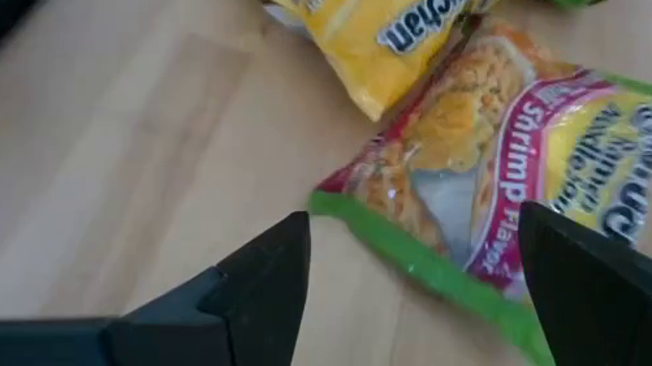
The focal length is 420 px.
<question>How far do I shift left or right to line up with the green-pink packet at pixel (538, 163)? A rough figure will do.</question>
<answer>5 centimeters to the right, more or less.</answer>
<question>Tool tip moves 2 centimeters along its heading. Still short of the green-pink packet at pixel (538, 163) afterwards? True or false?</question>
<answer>true</answer>
